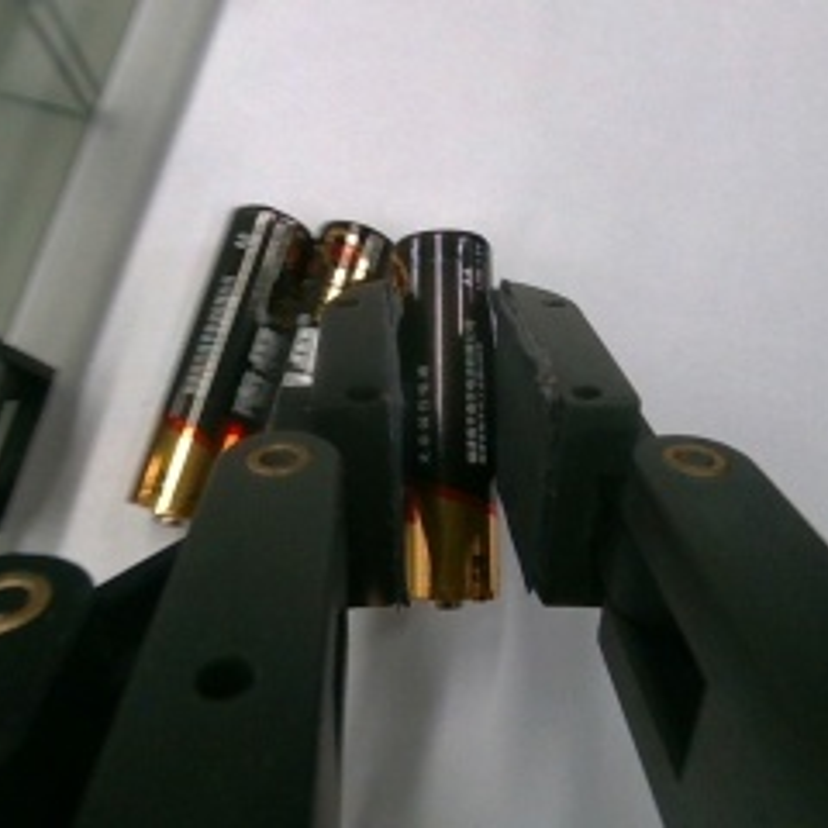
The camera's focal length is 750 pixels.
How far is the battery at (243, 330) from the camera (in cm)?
11.3
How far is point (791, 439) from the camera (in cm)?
12.6
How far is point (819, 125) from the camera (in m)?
0.138
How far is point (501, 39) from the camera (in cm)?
13.8
